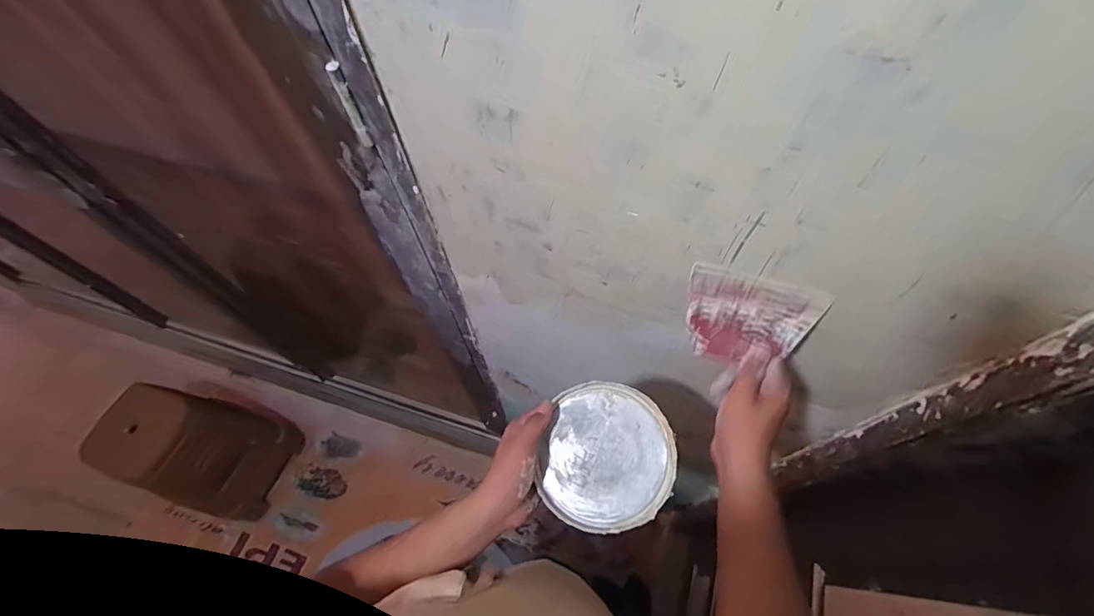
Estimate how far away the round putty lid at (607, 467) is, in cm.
49.7
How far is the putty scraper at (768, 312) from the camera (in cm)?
46.9
